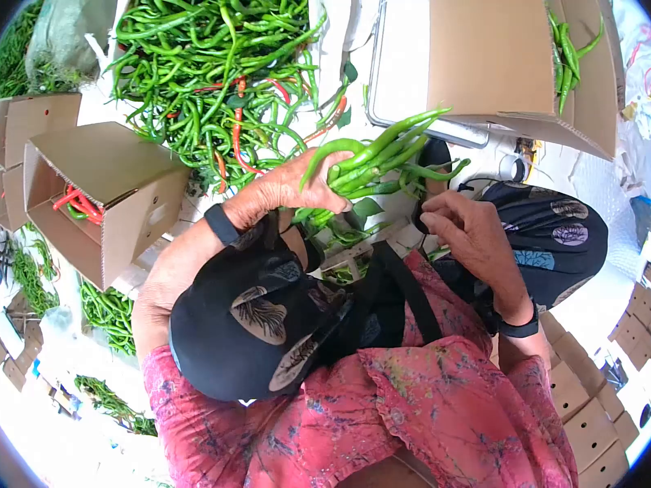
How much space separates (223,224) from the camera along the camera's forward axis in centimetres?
26.0

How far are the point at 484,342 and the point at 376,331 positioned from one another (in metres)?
0.18

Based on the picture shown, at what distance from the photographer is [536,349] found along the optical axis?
0.721ft

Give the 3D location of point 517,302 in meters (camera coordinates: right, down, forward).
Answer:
(0.209, 0.068, 0.210)

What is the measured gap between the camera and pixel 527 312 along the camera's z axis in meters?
0.21

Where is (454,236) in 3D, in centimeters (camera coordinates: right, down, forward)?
(13.9, -0.7, 24.4)

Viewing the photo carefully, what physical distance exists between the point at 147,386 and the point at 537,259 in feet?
1.60

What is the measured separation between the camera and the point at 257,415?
20.7cm

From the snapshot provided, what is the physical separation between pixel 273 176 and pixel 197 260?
0.419ft

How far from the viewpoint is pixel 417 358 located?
234mm

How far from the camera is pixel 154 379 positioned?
0.18 metres

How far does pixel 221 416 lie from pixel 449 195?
0.33 m

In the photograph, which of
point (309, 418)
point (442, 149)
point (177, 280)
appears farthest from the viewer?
point (442, 149)

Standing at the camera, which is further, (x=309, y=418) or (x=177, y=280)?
(x=177, y=280)

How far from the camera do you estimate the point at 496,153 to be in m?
0.55

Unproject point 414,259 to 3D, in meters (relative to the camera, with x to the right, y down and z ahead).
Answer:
(0.152, 0.028, 0.410)

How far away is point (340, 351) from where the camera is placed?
29.8cm

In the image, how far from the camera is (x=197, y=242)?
0.25 m

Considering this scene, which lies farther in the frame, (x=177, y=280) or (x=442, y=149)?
(x=442, y=149)

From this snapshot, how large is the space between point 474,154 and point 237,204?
610mm

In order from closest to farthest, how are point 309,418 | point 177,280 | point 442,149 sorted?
point 309,418 → point 177,280 → point 442,149

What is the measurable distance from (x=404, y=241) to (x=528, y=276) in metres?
0.40

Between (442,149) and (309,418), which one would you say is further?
(442,149)
